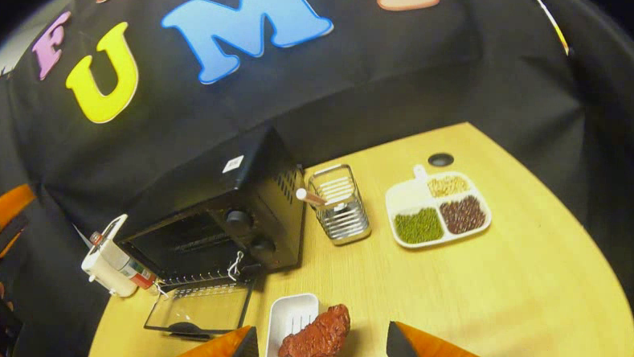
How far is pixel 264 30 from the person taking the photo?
0.491 meters

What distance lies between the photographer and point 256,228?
1.146 ft

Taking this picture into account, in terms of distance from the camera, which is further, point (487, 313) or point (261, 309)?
point (261, 309)

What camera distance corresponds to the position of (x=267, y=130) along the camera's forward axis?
1.589ft

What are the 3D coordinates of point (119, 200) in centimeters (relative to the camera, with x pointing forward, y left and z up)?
(68.1, 66.7, -4.9)

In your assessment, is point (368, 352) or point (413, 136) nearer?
point (368, 352)

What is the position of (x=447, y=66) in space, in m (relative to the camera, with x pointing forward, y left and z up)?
(0.503, -0.301, 0.317)

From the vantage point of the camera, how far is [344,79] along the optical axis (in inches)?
21.62

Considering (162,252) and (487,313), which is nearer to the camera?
(487,313)

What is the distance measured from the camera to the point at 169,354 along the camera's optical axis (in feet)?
1.068

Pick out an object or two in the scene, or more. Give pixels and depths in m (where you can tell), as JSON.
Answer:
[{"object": "black electric oven", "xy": [215, 219]}, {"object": "white divided plate", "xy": [438, 209], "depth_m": 0.374}, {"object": "white toaster", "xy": [107, 264], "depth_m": 0.462}, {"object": "metal rack", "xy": [341, 206], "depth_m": 0.424}]

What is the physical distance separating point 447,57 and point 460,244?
0.482 meters

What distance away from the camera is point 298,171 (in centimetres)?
56.4

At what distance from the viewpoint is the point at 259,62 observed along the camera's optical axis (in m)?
0.533

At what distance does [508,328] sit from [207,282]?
0.469 meters

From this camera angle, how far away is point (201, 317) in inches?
14.38

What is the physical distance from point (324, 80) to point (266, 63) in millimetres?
140

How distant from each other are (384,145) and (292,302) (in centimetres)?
47.7
